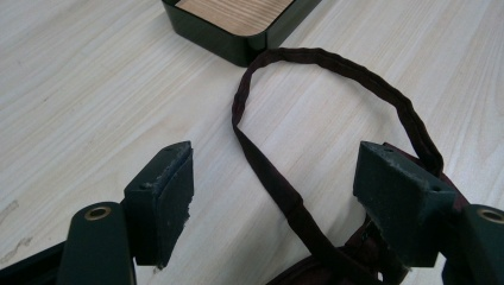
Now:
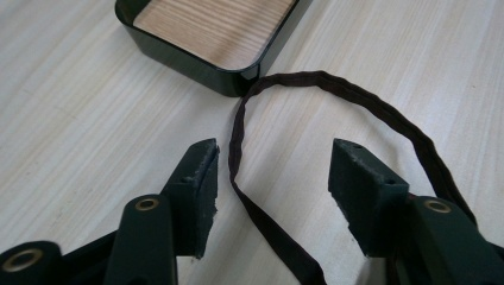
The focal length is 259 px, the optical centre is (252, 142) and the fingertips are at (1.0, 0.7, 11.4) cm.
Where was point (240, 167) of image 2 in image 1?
[242, 119]
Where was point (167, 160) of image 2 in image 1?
[182, 109]
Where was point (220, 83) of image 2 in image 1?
[233, 53]
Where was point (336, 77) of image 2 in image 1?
[332, 53]
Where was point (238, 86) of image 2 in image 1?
[247, 54]
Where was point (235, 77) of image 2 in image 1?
[245, 46]
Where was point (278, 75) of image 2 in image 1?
[282, 49]
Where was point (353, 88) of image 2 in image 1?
[346, 63]
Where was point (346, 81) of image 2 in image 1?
[340, 56]
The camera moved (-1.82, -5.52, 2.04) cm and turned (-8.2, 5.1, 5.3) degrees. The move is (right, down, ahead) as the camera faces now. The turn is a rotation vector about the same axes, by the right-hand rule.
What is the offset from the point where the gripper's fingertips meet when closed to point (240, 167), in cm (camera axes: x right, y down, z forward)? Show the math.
In image 1: (242, 119)
Lens distortion: small
Without the rotation = (242, 119) rotated by (8.2, -5.1, -5.3) degrees = (214, 83)
Parallax in y = 83 - 167 = -84 px
Pixels from centre = 83 - 142 = -59 px
Depth = (focal length * move down - pixels from centre * move ahead) / parallax = (259 * (-5.52) - (-59) * 2.04) / (-84) = (-1429.68 - (-120.36)) / (-84) = -1309.32 / (-84) = 15.6 cm
Right of the camera = (x - centre x) * depth / focal length = (240 - 252) * 15.6 / 259 = -0.7 cm
Down from the camera = (y - centre y) * depth / focal length = (167 - 142) * 15.6 / 259 = 1.5 cm
From the fingertips = (right, down, depth) - fingertips = (-0.7, 1.5, 15.6) - (1.0, 0.7, 11.4) = (-1.7, 0.8, 4.2) cm
Between the fingers? no
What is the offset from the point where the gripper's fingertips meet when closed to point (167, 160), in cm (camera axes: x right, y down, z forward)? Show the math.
In image 1: (182, 109)
Lens distortion: small
Without the rotation = (182, 109) rotated by (8.2, -5.1, -5.3) degrees = (149, 77)
Parallax in y = 77 - 160 = -83 px
Pixels from centre = 77 - 142 = -65 px
Depth = (focal length * move down - pixels from centre * move ahead) / parallax = (259 * (-5.52) - (-65) * 2.04) / (-83) = (-1429.68 - (-132.6)) / (-83) = -1297.08 / (-83) = 15.6 cm
Right of the camera = (x - centre x) * depth / focal length = (167 - 252) * 15.6 / 259 = -5.1 cm
Down from the camera = (y - centre y) * depth / focal length = (160 - 142) * 15.6 / 259 = 1.1 cm
From the fingertips = (right, down, depth) - fingertips = (-5.1, 1.1, 15.6) - (1.0, 0.7, 11.4) = (-6.1, 0.4, 4.2) cm
Between the fingers? no
